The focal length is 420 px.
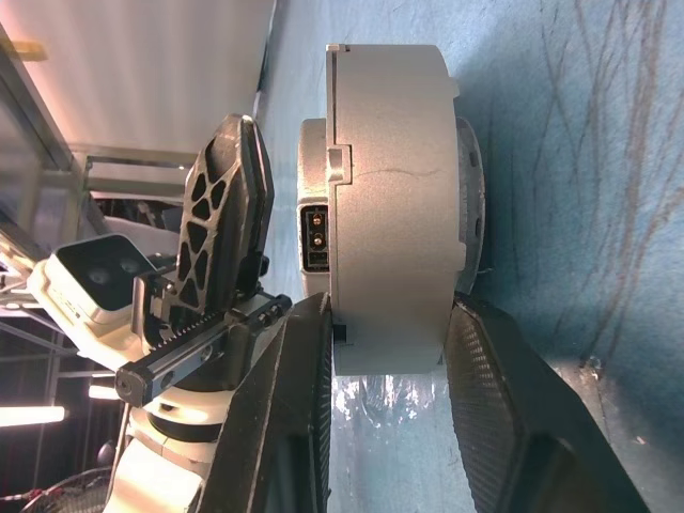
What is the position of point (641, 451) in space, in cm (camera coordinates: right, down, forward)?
(5.7, 3.6, 7.7)

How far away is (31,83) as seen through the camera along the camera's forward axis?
0.78 m

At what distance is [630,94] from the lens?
3.29 inches

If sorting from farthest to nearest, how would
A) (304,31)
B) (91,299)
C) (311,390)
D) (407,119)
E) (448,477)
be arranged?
(304,31), (91,299), (448,477), (407,119), (311,390)

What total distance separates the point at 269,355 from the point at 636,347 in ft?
0.23

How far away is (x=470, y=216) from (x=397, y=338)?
0.03 metres

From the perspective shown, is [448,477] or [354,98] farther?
[448,477]

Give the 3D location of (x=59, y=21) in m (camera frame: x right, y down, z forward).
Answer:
(-0.450, -0.382, 0.686)

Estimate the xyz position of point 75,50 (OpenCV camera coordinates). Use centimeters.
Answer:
(-45.8, -36.1, 74.0)

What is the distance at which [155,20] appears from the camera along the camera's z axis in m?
0.69

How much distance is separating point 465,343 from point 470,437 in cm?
1.7

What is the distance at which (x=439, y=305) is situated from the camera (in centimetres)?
8.9

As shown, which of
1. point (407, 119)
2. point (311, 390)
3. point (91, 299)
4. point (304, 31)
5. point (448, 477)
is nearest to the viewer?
point (311, 390)

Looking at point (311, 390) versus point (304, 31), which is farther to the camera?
point (304, 31)

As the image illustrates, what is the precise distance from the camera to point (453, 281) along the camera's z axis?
8.7 cm

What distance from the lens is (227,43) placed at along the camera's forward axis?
0.72 m

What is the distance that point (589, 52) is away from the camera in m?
0.09

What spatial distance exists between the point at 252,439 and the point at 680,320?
0.07 m

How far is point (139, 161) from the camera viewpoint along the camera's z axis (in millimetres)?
976

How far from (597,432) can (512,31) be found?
10.7cm

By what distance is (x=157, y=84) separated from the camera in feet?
2.68

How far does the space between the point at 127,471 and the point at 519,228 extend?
0.19 m

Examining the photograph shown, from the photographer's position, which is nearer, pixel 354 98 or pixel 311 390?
pixel 311 390
